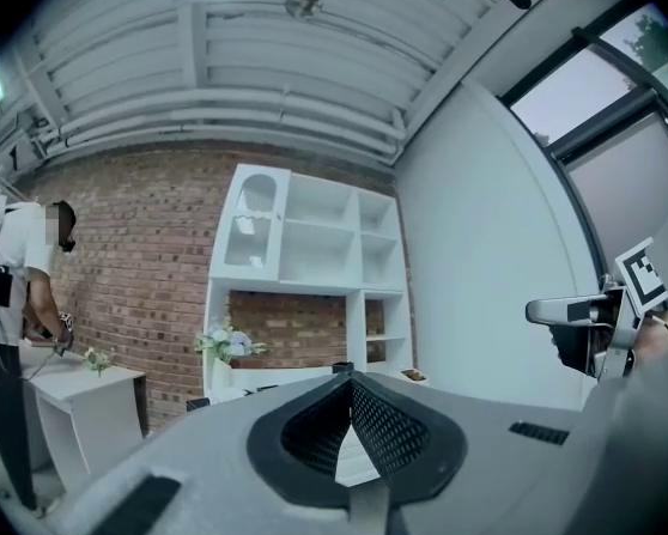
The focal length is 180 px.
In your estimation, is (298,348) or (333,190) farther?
(333,190)

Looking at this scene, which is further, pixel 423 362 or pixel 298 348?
pixel 423 362

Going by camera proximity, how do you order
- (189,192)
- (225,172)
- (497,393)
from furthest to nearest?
(225,172) → (189,192) → (497,393)

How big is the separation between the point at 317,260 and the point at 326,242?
121 millimetres

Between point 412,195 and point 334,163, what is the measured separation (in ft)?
2.428

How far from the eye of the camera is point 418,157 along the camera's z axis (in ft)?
4.574

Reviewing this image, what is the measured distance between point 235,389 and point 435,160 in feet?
5.867

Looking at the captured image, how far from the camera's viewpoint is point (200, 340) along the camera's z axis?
43.7cm

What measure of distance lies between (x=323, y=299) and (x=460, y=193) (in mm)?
1119

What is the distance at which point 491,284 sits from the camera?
2.479ft

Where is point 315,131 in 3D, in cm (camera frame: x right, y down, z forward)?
(-14.9, -105.6, 123.2)

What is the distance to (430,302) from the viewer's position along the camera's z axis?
3.785 ft

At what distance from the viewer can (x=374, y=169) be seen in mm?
1661

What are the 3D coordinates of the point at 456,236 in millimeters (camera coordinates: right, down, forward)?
(770, -209, 1006)

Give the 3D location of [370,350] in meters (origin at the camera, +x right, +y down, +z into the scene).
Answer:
(0.232, 0.527, 1.068)

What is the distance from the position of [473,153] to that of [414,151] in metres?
0.671

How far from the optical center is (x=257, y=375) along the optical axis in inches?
31.55

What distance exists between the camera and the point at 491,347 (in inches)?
27.12

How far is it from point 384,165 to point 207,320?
1946 mm

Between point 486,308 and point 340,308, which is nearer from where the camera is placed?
point 486,308

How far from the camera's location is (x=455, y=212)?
1.022m

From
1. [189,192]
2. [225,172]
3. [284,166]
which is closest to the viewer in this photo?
[189,192]

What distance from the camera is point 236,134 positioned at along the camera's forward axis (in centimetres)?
126.4
